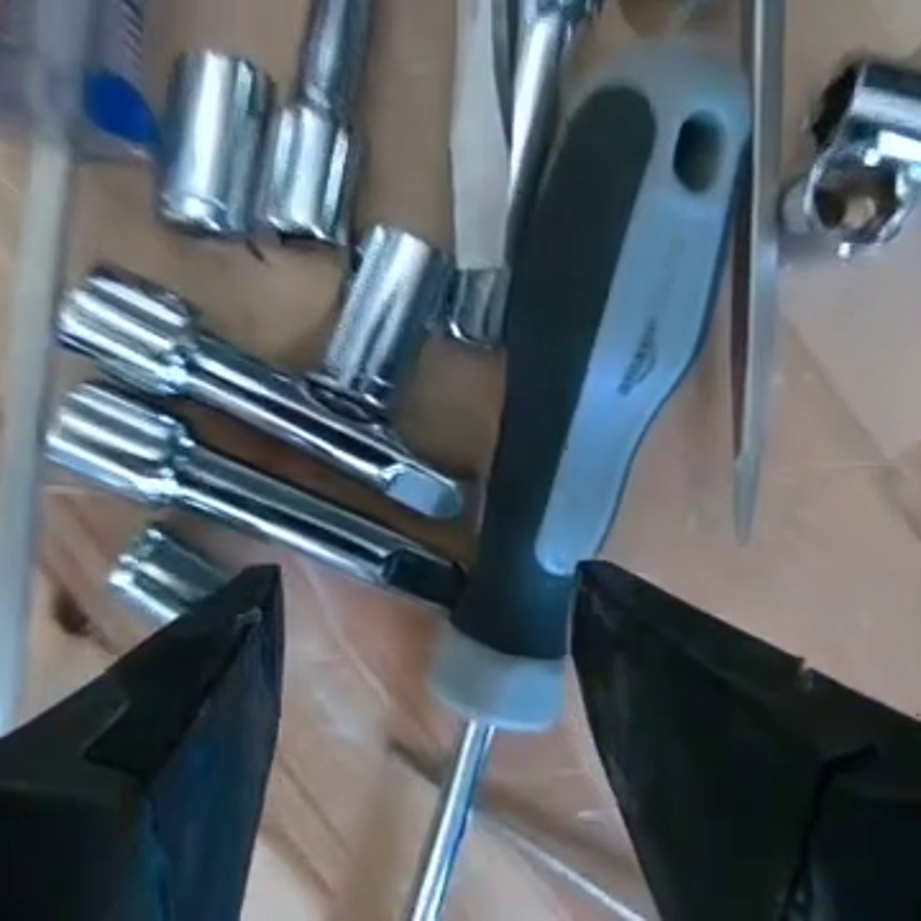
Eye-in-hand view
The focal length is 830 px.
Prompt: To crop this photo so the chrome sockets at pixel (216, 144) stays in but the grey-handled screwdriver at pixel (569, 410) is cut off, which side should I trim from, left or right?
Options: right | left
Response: right

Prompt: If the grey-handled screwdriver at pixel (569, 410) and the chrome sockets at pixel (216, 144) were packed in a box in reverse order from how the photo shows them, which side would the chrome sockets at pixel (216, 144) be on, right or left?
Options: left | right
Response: right

